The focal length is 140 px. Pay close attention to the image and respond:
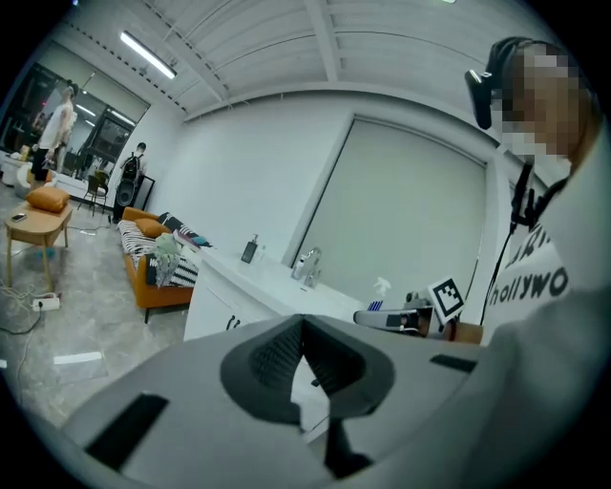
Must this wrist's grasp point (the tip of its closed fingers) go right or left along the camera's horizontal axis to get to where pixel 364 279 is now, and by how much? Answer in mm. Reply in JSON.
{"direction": "right", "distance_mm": 469}

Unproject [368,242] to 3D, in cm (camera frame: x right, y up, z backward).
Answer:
(51.6, 1.3, -110.7)

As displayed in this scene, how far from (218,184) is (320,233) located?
1.335 metres

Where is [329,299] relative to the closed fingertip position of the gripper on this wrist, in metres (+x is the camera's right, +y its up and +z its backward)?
(0.154, -0.299, -0.756)

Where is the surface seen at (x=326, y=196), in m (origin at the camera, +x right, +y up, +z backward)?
(0.208, 0.434, -1.268)

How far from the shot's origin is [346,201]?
3.959 feet

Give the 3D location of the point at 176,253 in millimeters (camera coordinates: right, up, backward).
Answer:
(-999, -77, -906)

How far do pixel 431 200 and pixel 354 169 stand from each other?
74.9cm

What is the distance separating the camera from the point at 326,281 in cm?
116.3

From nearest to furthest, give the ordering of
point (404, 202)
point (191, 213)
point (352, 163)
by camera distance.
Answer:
point (404, 202), point (352, 163), point (191, 213)

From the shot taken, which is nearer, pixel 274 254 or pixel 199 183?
pixel 274 254

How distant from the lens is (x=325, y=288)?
93.7cm

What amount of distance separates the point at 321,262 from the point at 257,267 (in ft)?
1.752

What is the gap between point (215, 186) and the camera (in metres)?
1.503

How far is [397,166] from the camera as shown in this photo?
1099 millimetres

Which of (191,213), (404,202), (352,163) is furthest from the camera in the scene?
(191,213)

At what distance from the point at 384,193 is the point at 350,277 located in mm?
775

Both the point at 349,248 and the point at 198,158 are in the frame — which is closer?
the point at 349,248

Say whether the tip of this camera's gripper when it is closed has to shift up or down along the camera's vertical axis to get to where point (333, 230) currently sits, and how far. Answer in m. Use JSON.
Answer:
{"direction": "up", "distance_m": 0.165}

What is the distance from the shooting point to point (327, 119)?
3.920ft

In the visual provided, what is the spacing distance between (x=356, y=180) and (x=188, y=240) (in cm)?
164.2

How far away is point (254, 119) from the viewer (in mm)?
1548

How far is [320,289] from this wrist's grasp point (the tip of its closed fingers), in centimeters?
86.1

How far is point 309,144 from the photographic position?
1.199 m

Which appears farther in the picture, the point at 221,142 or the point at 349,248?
the point at 221,142

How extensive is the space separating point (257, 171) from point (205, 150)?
138.5 cm

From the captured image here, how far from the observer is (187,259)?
950 mm
